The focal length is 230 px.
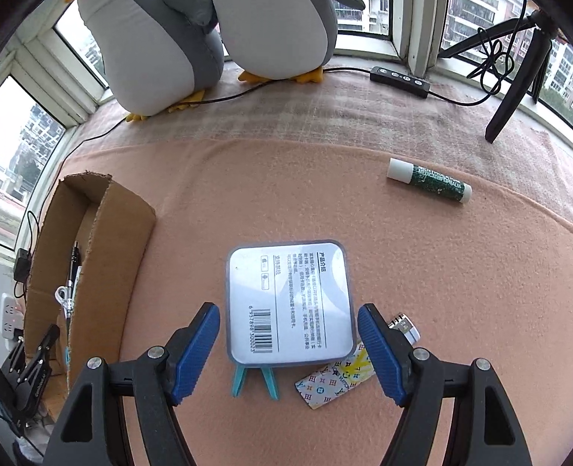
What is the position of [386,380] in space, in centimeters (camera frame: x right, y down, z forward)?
(3.7, 5.3, 6.6)

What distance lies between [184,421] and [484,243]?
10.99 inches

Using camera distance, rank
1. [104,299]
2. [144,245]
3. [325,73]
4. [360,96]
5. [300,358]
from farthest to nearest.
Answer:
[325,73], [360,96], [144,245], [104,299], [300,358]

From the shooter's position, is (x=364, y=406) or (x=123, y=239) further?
(x=123, y=239)

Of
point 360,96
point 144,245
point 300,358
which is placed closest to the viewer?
point 300,358

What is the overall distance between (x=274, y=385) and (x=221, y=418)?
5.7 cm

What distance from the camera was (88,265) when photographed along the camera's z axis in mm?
120

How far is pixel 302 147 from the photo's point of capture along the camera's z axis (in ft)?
0.622

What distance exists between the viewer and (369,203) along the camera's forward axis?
0.531ft

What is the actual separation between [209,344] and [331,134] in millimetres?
186

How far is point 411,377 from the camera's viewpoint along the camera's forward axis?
59 millimetres

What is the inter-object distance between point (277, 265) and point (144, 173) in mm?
206

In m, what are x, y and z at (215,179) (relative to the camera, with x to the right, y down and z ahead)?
(-0.063, -0.047, 0.196)

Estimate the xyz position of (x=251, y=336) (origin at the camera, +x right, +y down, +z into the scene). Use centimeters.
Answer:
(-1.8, 5.4, 11.2)

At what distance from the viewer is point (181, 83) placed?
8.70 inches

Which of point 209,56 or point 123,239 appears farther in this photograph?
point 209,56

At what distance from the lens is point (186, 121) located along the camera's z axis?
9.62 inches

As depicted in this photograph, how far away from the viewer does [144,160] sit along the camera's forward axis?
0.235m

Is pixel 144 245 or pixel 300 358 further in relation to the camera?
pixel 144 245

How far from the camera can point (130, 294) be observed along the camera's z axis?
170 millimetres

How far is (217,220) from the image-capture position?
180mm

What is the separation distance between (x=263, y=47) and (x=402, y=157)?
17.4 centimetres

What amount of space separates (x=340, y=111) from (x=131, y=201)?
0.206 m
